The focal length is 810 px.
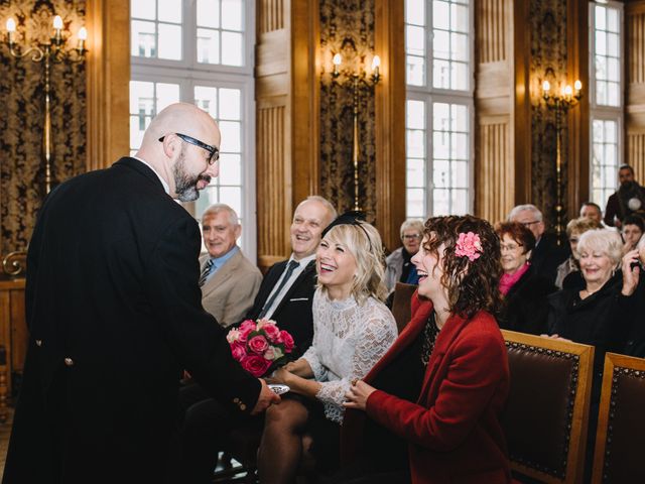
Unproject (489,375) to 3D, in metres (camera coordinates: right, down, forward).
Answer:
(0.50, 0.40, 2.44)

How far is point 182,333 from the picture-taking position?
2441 mm

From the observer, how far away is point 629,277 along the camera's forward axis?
384 cm

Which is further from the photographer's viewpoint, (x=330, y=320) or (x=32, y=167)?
(x=32, y=167)

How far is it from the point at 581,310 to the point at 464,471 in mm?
1850

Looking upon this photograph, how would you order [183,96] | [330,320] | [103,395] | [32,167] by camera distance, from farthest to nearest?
[183,96] > [32,167] > [330,320] > [103,395]

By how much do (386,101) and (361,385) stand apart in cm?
621

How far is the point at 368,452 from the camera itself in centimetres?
292

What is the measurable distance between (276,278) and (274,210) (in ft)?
11.8

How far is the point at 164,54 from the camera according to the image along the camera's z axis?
7.70 m

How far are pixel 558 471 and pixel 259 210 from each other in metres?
5.76

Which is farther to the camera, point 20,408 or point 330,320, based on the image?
point 330,320

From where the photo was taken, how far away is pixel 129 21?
22.6 feet

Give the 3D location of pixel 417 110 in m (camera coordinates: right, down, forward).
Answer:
(1.12, -1.55, 9.53)

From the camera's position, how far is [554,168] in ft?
34.6

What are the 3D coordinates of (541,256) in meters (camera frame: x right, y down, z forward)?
(2.01, 0.13, 7.44)

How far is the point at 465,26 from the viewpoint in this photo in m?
10.0

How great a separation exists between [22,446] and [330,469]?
1.29 m

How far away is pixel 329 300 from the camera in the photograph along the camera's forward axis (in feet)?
11.6

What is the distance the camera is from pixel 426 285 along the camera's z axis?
2.73 meters

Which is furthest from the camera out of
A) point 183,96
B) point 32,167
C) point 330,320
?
point 183,96

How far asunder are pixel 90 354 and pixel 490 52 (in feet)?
28.0

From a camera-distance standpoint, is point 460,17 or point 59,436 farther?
point 460,17
